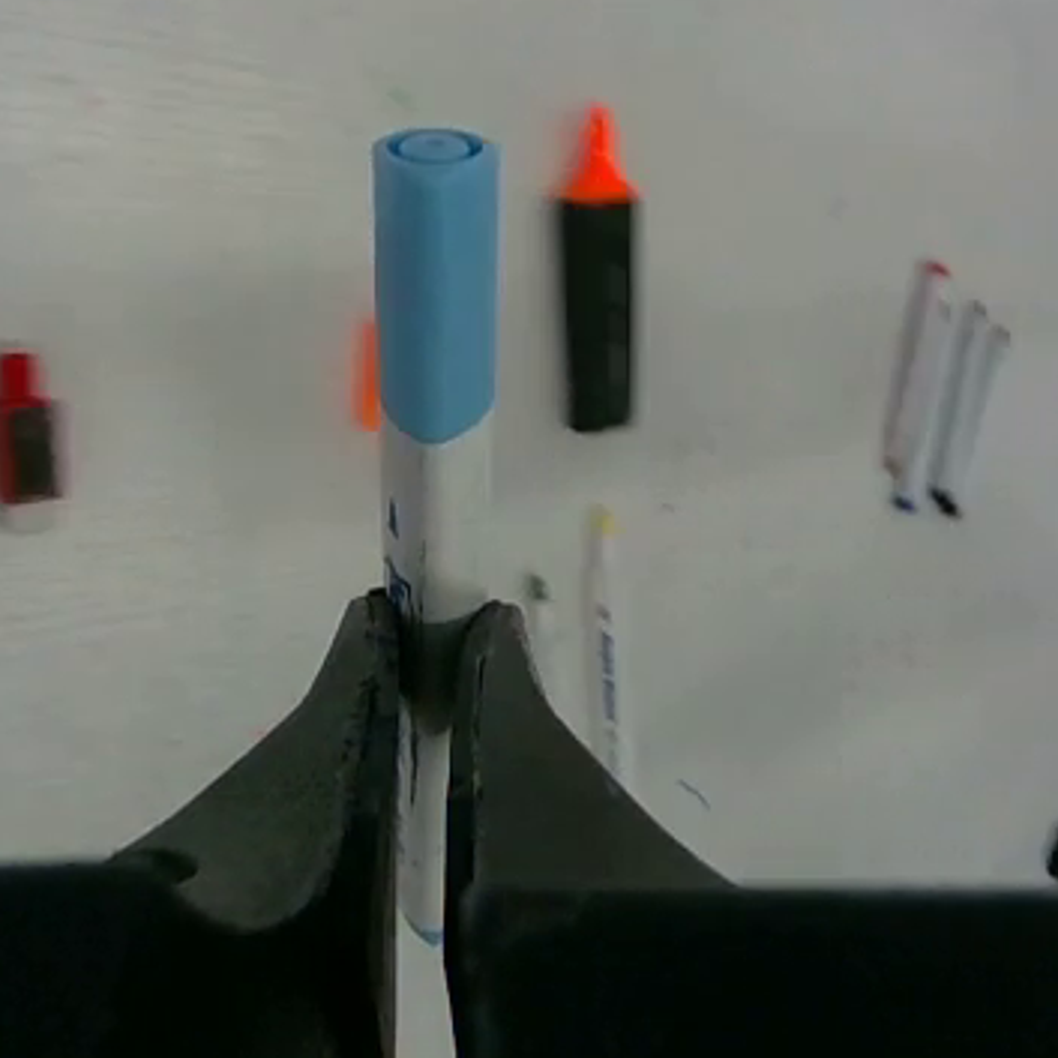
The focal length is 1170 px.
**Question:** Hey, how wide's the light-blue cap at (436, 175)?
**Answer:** 1.1 centimeters

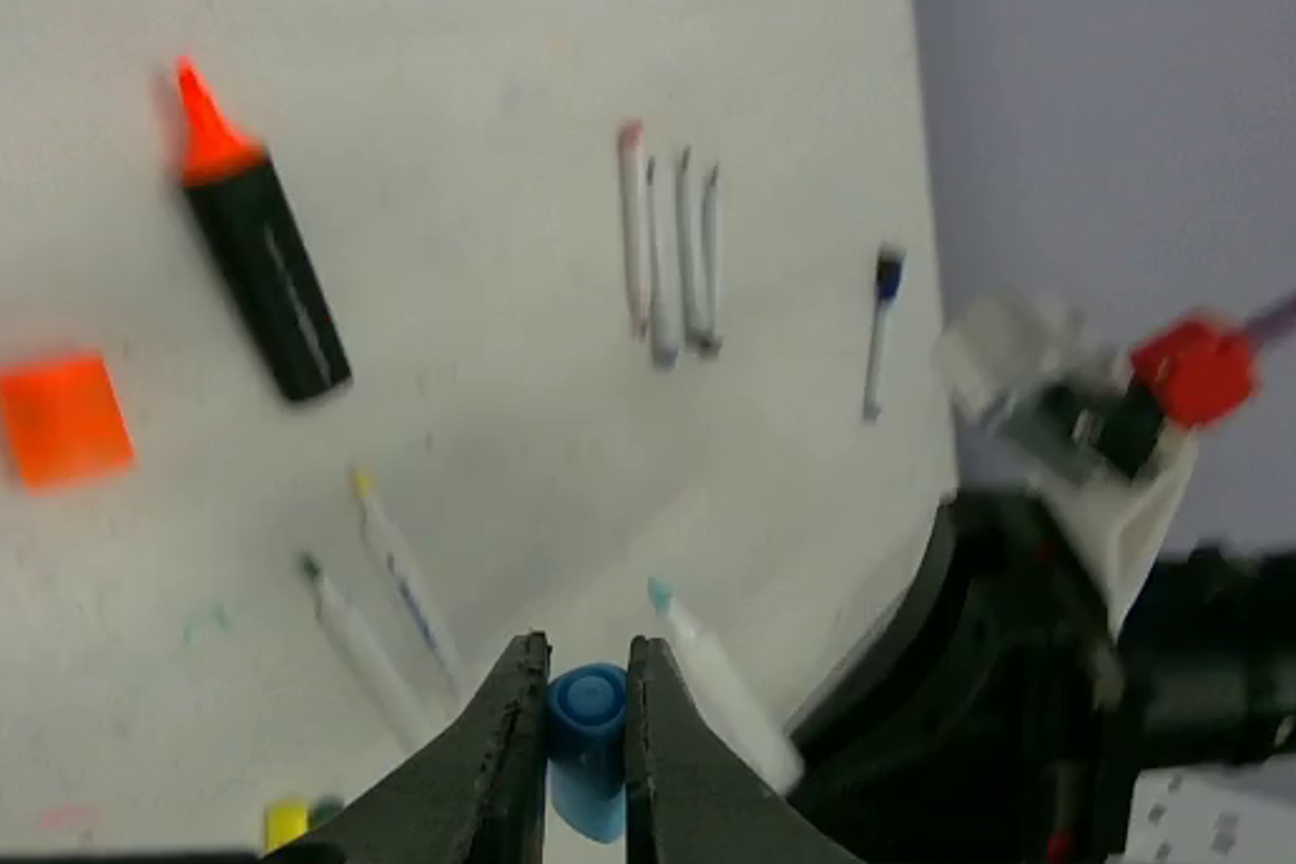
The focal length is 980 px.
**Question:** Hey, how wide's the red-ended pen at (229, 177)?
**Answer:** 2.5 centimeters

